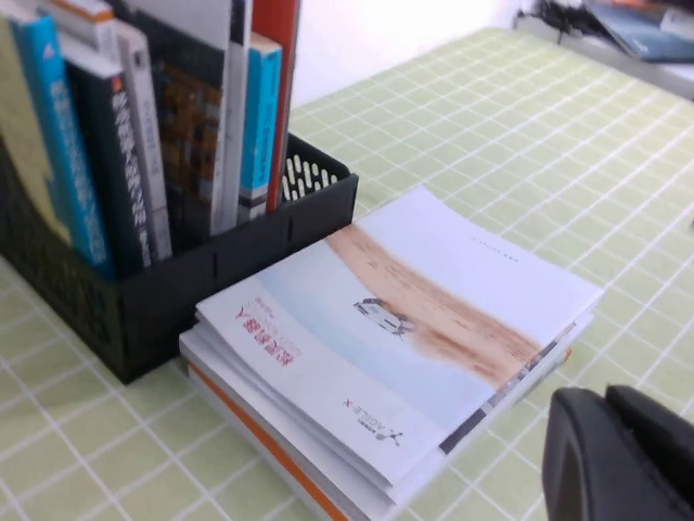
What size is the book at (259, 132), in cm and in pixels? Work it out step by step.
Actual span ≈ 13.5 cm
Endpoints: (253, 217), (266, 38)
Span in the image = √((266 - 253)² + (217 - 38)²) = 179 px
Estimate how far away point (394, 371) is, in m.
0.479
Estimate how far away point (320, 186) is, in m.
0.623
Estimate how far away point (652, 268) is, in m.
0.683
